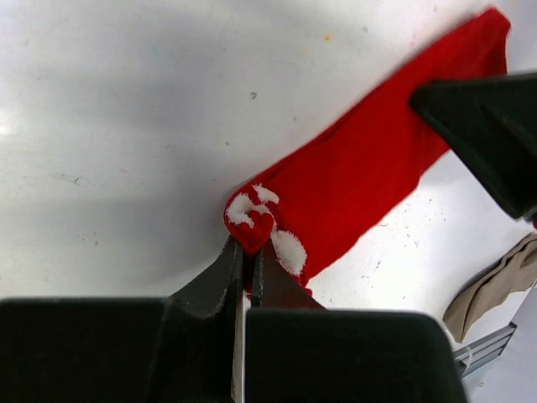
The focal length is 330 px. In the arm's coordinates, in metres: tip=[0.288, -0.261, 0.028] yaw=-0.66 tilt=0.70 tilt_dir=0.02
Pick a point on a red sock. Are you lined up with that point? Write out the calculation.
Red sock: at (315, 201)
Spot straight below the gripper: (234, 224)
Offset right in the picture ≈ 0.044 m
Offset up in the picture ≈ 0.006 m
Picture right, in the arm's axes = (cos(yaw), sin(yaw)) = (cos(-0.66), sin(-0.66)) = (0.790, -0.613)
Picture up, in the arm's axes = (-sin(yaw), cos(yaw)) = (0.613, 0.790)
Move = offset right * picture right + offset up * picture up = 0.044 * (0.790, -0.613) + 0.006 * (0.613, 0.790) = (0.038, -0.022) m
Target = tip + move = (0.288, -0.261) + (0.038, -0.022) = (0.326, -0.283) m
Distance to move = sqrt(0.038^2 + (-0.022)^2) = 0.044 m
Lined up (within 0.02 m)? 0.044 >= 0.02, so no
